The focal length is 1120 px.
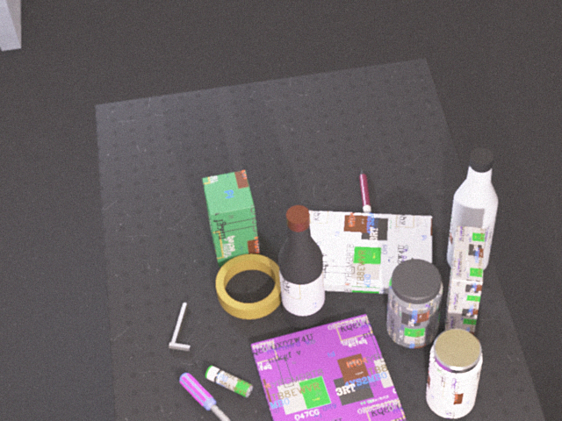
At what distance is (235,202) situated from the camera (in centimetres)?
156.8

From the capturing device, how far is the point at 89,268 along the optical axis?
2440 millimetres

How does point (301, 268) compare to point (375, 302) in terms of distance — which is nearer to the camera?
point (301, 268)

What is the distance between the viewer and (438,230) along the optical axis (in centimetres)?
167.9

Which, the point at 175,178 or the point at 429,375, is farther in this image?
the point at 175,178

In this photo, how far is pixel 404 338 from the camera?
5.034 ft

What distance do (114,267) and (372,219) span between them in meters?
0.394

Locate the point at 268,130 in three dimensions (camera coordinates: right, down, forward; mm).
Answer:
(-21, -131, 1821)

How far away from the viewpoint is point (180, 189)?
175.4cm

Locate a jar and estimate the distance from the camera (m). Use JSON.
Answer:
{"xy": [414, 303], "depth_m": 1.464}

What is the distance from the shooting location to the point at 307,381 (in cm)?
151.3

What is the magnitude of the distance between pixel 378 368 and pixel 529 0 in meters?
1.658

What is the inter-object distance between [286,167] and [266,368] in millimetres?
376

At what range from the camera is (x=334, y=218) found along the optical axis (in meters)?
1.685

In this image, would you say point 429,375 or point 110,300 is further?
point 110,300

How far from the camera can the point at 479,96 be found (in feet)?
8.852

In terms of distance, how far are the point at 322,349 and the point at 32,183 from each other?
1260 mm

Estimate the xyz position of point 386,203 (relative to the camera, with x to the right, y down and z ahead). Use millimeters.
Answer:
(163, -10, 1715)
